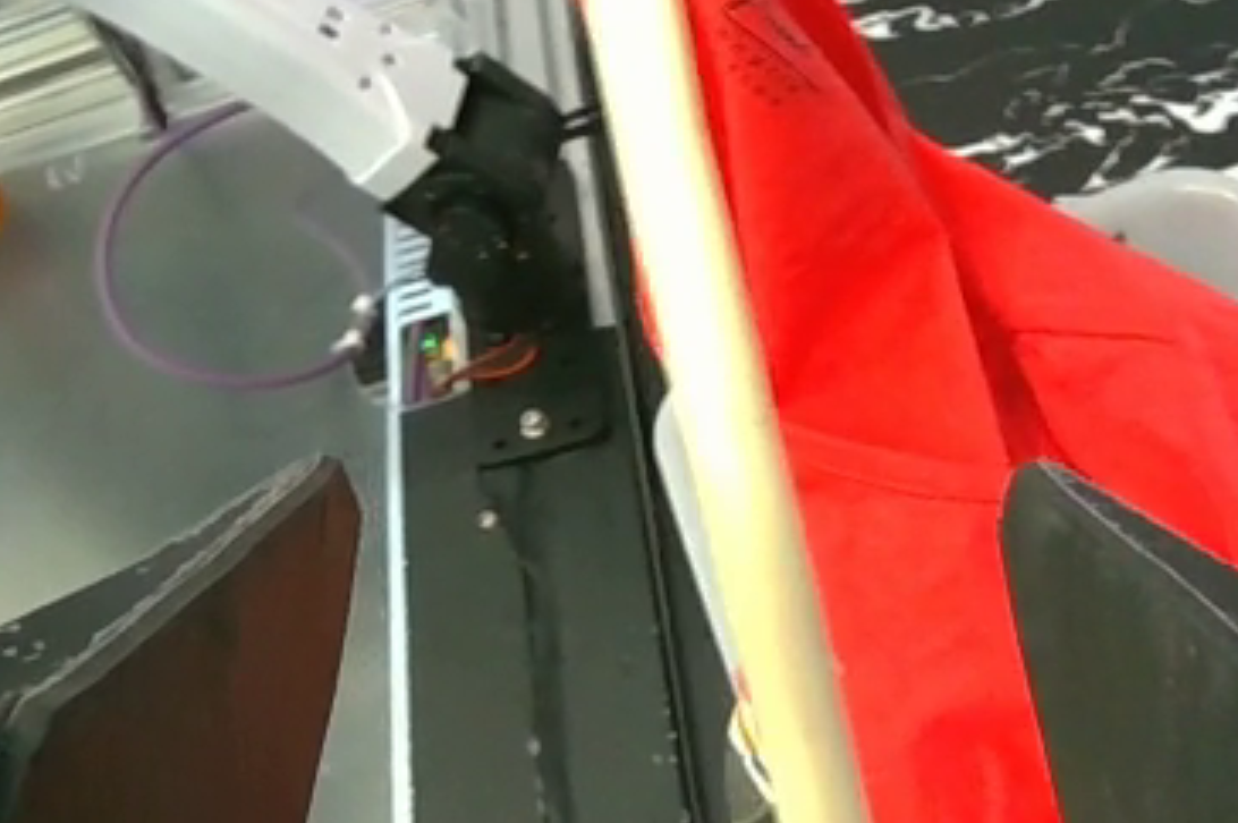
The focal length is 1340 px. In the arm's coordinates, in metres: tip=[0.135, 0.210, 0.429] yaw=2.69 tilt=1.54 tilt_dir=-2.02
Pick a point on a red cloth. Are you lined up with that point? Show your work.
Red cloth: pixel (960, 334)
Going straight down, the gripper lands at: (694, 538)
Gap right in the image ≈ 0.040 m
Gap up in the image ≈ 0.142 m
Image right, in the arm's axes = (cos(yaw), sin(yaw)) = (cos(2.69), sin(2.69)) = (-0.900, 0.436)
Image up, in the arm's axes = (-sin(yaw), cos(yaw)) = (-0.436, -0.900)
Move = gap right · image right + gap up · image up = 0.040 · (-0.900, 0.436) + 0.142 · (-0.436, -0.900) = (-0.098, -0.110) m
Target = tip + move = (0.135, 0.210) + (-0.098, -0.110) = (0.037, 0.100) m
Length of the move = √((-0.098)² + (-0.110)²) = 0.147 m
Lined up (within 0.02 m)? 0.147 ≥ 0.02, so no
